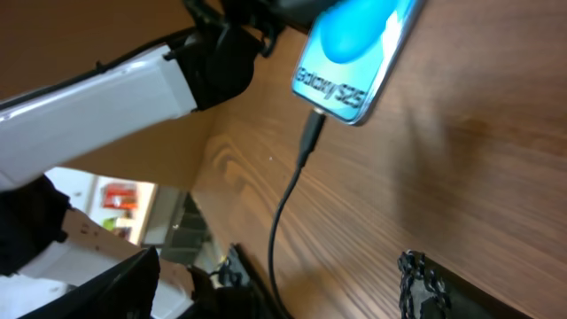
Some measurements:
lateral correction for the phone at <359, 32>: right
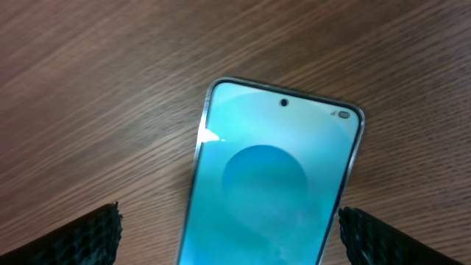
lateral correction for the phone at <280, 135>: right
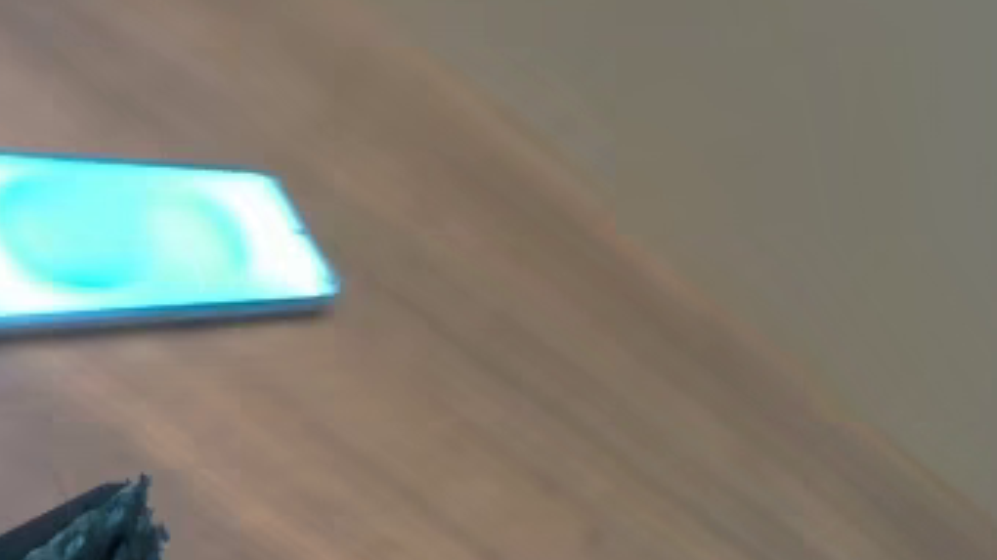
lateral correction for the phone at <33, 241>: left
